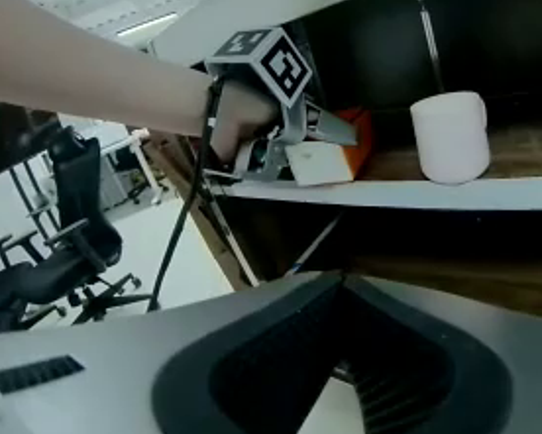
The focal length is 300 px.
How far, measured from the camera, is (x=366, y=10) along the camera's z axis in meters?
0.57

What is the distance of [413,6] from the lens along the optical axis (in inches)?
19.43

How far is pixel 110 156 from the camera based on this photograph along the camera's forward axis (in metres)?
3.48

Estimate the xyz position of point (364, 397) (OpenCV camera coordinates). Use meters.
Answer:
(0.031, 0.069, 0.106)

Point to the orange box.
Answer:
(358,150)

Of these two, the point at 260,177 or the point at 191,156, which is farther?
the point at 191,156

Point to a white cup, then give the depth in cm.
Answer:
(448, 136), 26.8 cm

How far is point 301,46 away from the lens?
0.74 metres

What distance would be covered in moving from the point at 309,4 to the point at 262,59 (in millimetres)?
82

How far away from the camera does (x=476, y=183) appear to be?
0.28 m

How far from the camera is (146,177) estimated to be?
3.77 metres

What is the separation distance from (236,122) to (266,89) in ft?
0.14

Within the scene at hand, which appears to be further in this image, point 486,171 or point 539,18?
point 539,18

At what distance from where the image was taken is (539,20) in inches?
13.15

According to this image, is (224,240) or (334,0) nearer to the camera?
(334,0)

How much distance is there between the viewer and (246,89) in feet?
0.86

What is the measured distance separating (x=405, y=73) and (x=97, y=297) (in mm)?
1898

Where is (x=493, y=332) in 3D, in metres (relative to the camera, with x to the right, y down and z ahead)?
(0.056, 0.035, 0.066)

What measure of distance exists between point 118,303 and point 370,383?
6.268ft
